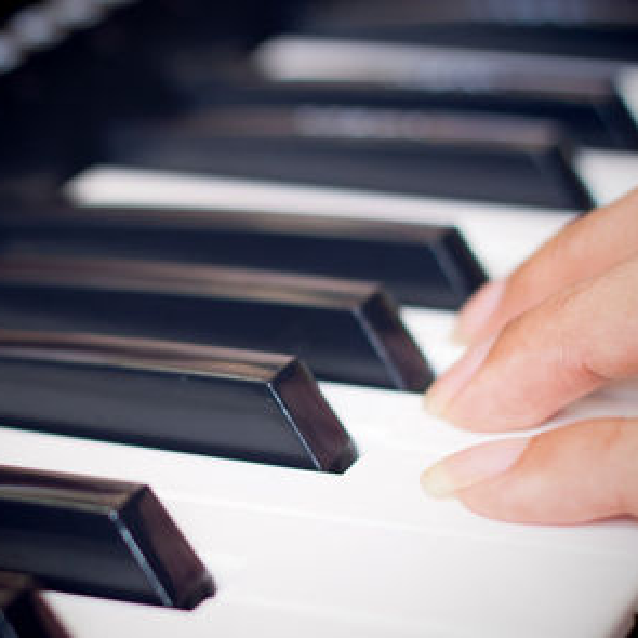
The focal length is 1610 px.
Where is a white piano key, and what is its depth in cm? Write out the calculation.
Position in the image: (321, 200)
Edge pixels: (74, 178), (567, 221)
Apparent span = √((567 − 74)² + (221 − 178)²) = 495 px
True span ≈ 9.0 cm
Distance = focal length × true span ÷ apparent span = 1610 × 9.0 ÷ 495 = 29.3 cm
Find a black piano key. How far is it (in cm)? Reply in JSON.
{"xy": [98, 392], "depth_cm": 24.2}
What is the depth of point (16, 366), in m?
0.246
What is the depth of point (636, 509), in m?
0.213
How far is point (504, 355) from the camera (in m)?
0.236
